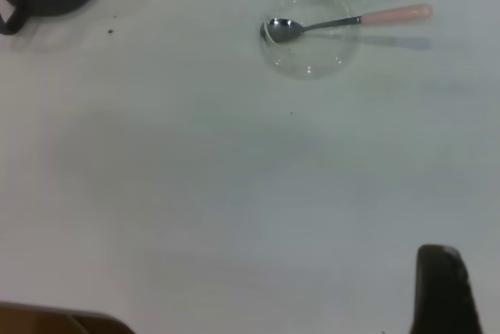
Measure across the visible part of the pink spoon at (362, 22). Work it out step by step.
Physical size: about 14.2 cm
Endpoints: (267, 31), (429, 16)
Size in the image = sqrt((429 - 267)^2 + (31 - 16)^2) = 163 px
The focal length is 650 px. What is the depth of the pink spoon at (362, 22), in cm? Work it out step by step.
Distance from the camera = focal length * physical size / size in the image = 650 * 14.2 / 163 = 56.6 cm
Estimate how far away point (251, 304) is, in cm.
45.9
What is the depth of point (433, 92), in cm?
53.5
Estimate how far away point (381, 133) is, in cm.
51.8
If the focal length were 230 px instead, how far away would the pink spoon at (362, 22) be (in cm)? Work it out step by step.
Distance from the camera = focal length * physical size / size in the image = 230 * 14.2 / 163 = 20.0 cm
